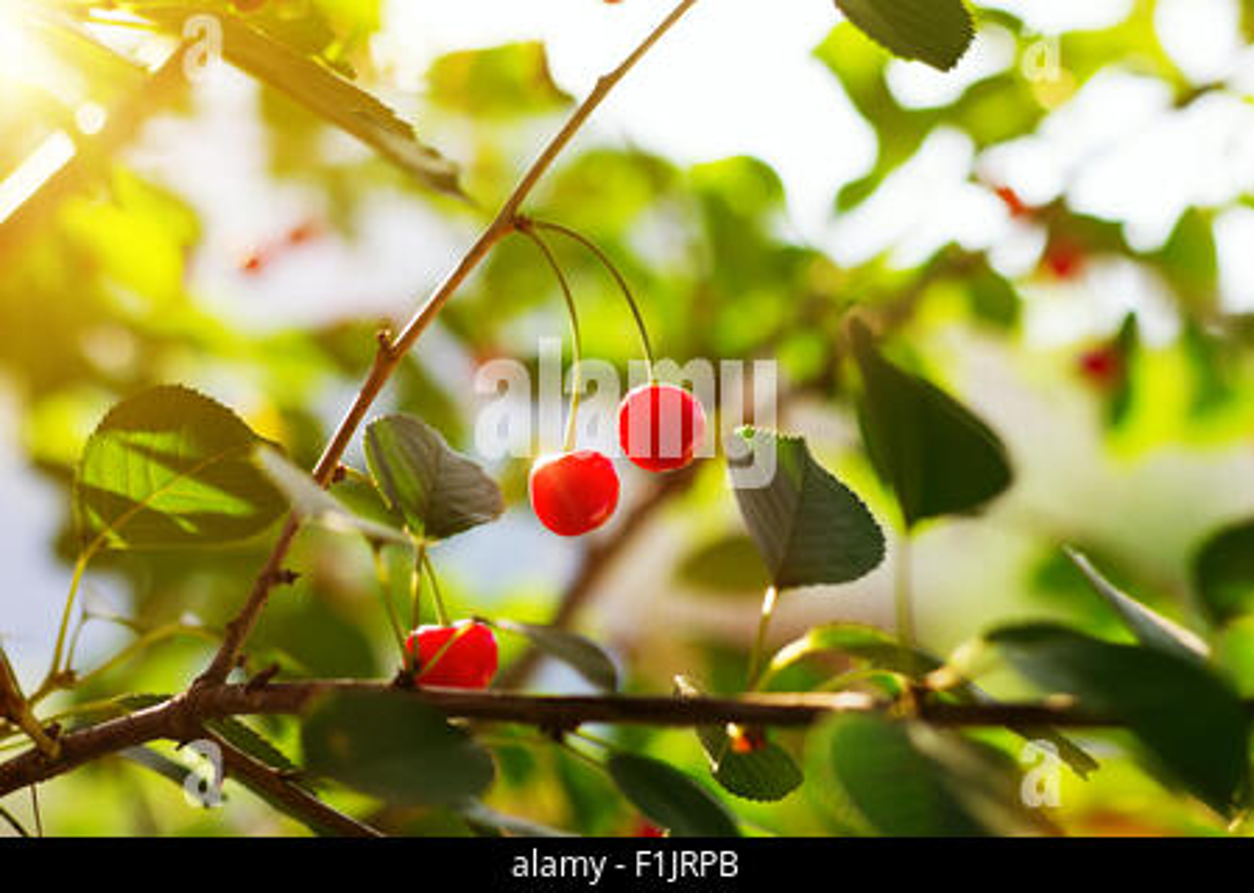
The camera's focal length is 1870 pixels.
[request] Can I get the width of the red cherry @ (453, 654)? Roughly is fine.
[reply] 2 centimetres.
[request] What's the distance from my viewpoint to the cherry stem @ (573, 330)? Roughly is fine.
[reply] 44 centimetres.
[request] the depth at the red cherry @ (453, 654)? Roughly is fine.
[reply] 39 centimetres.
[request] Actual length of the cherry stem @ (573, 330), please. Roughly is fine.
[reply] 6 centimetres.
